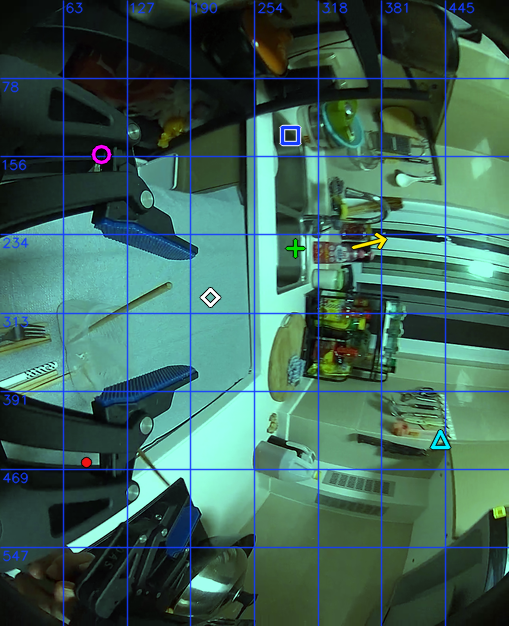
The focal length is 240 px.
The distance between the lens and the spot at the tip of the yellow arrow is 41.2 in.
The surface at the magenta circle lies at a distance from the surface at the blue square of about 40.8 in.
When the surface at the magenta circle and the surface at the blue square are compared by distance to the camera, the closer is the surface at the magenta circle.
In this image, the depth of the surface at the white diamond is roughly 22.2 in.
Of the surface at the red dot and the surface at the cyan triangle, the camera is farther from the surface at the cyan triangle.
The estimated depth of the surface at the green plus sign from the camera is 38.8 in.
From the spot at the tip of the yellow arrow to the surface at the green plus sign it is 19.5 in.
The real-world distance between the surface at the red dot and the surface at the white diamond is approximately 17.8 in.
